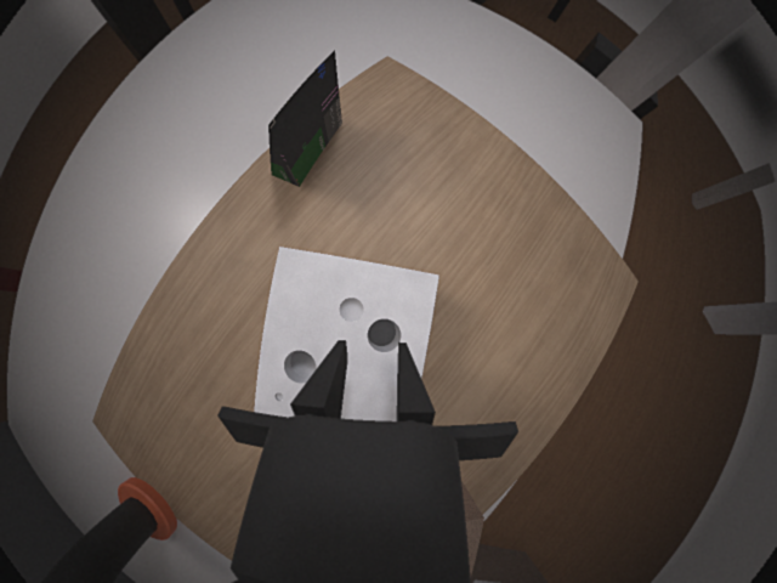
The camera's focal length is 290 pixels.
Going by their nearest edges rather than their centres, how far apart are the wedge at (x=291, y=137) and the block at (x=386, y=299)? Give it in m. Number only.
0.072
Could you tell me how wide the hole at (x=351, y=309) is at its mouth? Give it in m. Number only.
0.016
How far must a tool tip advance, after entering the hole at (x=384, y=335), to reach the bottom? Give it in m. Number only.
0.035
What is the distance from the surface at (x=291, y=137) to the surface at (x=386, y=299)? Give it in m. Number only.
0.138
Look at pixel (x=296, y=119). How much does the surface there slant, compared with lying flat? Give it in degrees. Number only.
90
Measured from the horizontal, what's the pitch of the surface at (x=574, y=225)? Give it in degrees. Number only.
0
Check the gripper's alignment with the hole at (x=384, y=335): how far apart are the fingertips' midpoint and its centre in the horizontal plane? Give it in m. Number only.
0.010
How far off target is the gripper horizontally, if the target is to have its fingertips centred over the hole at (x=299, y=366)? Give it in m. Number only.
0.049
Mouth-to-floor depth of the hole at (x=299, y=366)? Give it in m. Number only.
0.018
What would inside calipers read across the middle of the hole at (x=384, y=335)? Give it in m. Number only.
0.022
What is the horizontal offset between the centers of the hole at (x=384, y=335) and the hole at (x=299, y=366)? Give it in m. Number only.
0.059
